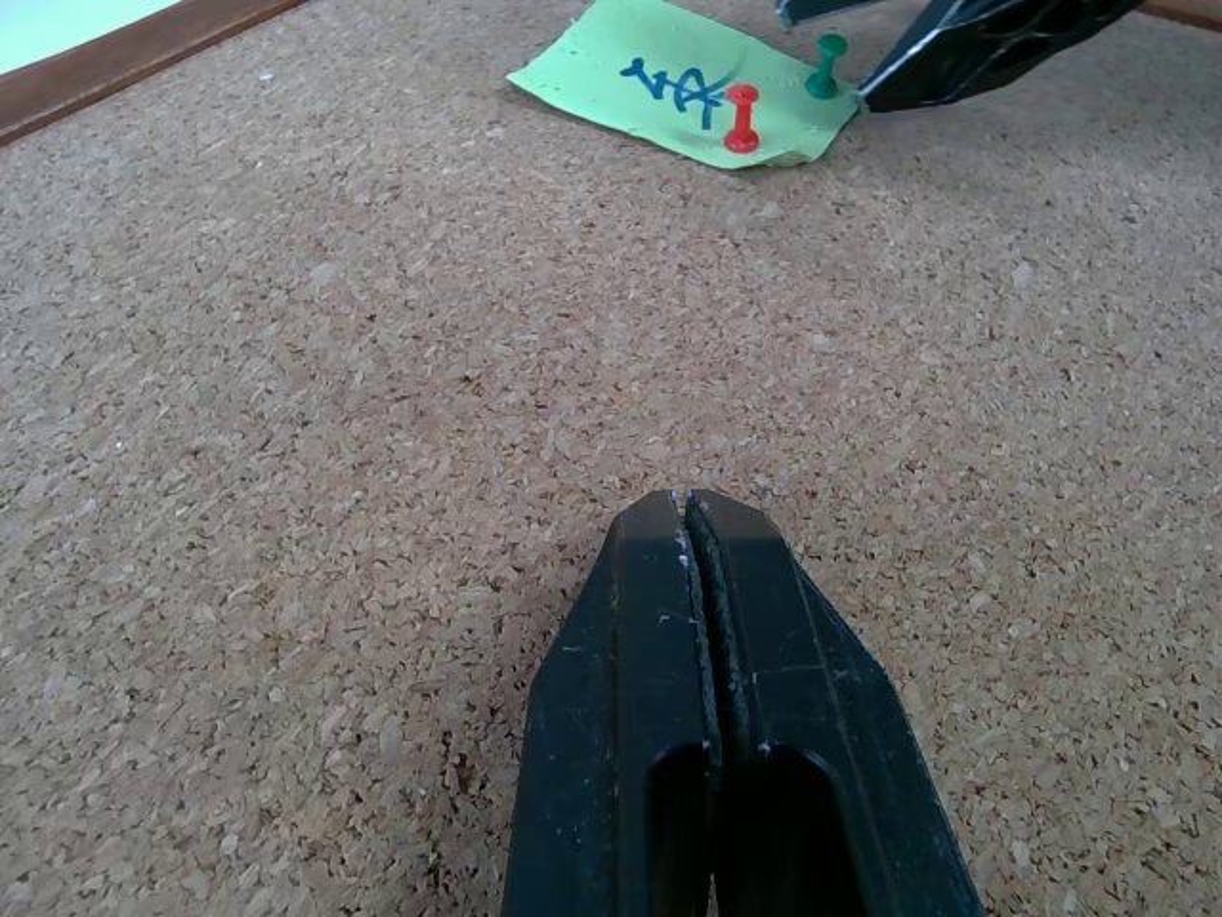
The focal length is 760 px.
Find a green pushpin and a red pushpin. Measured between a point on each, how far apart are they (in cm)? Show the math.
Green pushpin: at (823, 65), depth: about 17.5 cm
Red pushpin: at (743, 119), depth: about 16.5 cm
Difference in the image plane: about 2.7 cm
Depth difference = 17.5 - 16.5 = 1.0 cm
Distance = sqrt(difference in the image plane^2 + depth difference^2) = sqrt(2.7^2 + 1.0^2) = 2.9 cm
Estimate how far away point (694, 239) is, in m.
0.145
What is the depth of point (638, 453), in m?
0.115
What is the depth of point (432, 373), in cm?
12.3
